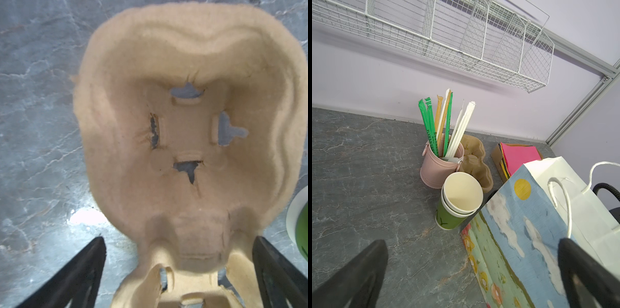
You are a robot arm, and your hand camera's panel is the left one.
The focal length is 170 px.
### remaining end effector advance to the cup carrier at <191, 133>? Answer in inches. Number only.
2.0

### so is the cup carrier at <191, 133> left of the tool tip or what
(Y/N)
N

